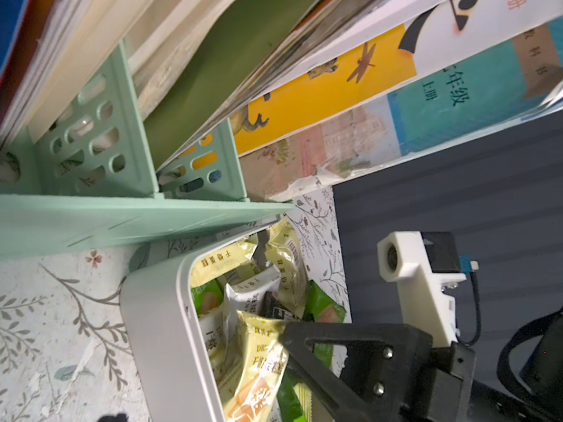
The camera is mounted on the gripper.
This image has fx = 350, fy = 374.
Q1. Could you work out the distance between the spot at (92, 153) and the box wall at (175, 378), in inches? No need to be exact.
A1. 5 in

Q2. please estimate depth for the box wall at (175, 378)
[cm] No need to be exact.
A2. 21 cm

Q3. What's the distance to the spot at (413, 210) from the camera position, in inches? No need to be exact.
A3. 29 in

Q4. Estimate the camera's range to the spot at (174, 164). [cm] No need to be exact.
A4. 23 cm

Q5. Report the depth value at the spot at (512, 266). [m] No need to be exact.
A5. 0.65 m

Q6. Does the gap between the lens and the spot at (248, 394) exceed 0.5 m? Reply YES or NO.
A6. NO

